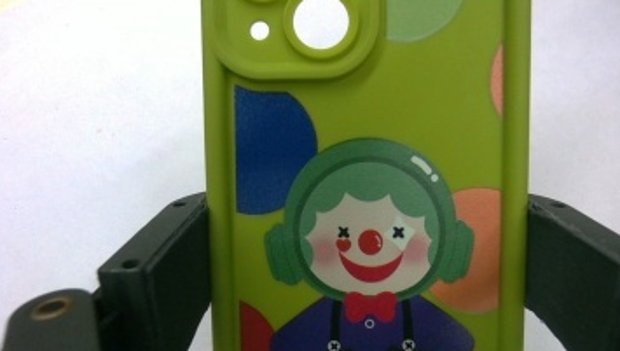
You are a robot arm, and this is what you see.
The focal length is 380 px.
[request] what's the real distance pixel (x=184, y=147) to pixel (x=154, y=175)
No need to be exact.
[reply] 2 cm
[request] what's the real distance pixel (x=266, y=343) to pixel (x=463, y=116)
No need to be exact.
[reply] 6 cm
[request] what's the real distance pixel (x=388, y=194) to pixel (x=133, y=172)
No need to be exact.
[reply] 17 cm
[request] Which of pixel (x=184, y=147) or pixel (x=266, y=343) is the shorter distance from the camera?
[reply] Pixel (x=266, y=343)
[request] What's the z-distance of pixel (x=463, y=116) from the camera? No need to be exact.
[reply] 8 cm
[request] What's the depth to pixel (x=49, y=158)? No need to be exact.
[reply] 22 cm
